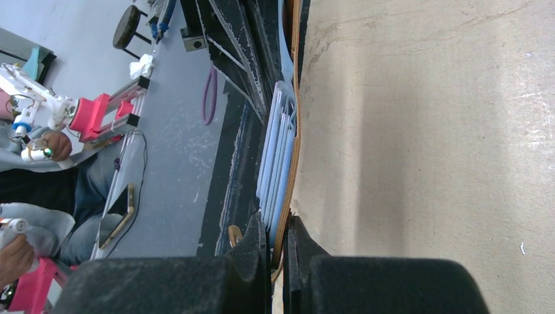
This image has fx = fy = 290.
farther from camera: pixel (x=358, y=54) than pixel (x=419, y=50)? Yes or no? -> yes
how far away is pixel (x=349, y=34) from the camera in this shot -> It's 32.0 cm away.
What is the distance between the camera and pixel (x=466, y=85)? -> It's about 21.9 cm away.
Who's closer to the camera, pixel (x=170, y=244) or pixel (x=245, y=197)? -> Pretty sure it's pixel (x=245, y=197).
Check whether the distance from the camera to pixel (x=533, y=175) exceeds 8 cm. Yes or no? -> yes
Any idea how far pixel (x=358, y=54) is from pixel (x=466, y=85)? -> It's about 11.9 cm.
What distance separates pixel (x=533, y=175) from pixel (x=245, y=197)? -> I'd say 27.8 cm.
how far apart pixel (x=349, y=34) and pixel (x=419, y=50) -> It comes to 9.1 cm.
